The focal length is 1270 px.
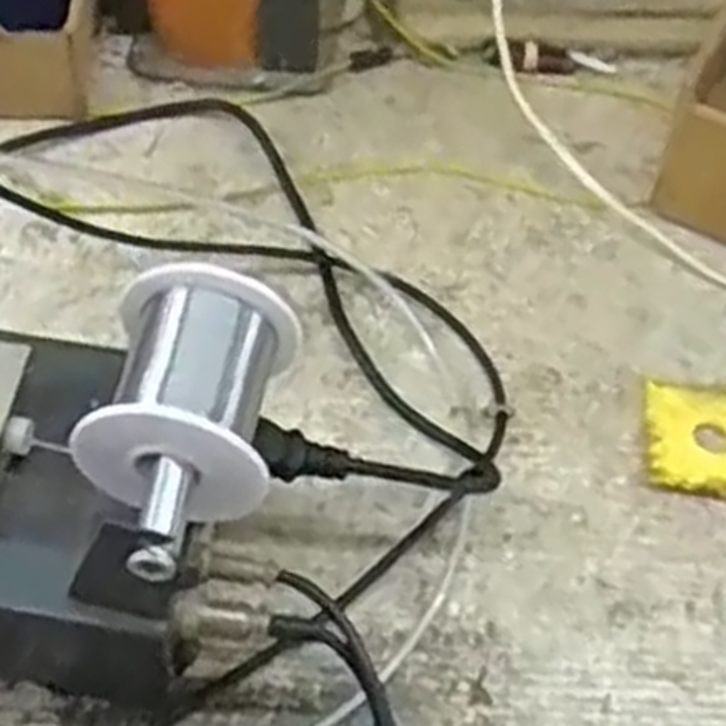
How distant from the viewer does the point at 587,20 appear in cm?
67.9

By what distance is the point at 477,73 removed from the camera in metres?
0.675

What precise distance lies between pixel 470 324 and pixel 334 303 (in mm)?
63

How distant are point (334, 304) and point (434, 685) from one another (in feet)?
0.600

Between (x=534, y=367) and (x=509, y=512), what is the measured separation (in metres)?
0.076

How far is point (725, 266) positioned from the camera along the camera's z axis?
616 millimetres

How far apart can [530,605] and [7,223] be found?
301 mm

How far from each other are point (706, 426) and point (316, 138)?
0.237 m

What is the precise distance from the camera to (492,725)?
0.482 metres

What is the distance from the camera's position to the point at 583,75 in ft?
2.218

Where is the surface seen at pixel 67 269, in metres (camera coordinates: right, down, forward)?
(-0.138, -0.044, 0.588)

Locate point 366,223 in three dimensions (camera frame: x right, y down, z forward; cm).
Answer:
(0.2, -6.7, 61.0)

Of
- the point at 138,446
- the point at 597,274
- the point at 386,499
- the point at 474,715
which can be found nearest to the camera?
the point at 138,446

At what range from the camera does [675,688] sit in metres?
0.496

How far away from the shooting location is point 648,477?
54.4cm

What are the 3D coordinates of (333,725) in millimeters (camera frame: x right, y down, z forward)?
(-11, 135, 476)

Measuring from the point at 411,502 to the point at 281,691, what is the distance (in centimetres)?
9.9

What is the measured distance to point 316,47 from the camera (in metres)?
0.657

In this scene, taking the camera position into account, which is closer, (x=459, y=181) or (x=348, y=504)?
(x=348, y=504)

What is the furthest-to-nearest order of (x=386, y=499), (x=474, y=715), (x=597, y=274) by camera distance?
(x=597, y=274)
(x=386, y=499)
(x=474, y=715)

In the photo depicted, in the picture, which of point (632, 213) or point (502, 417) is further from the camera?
point (632, 213)

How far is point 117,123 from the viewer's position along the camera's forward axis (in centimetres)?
63.6

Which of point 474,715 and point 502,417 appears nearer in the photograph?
point 474,715
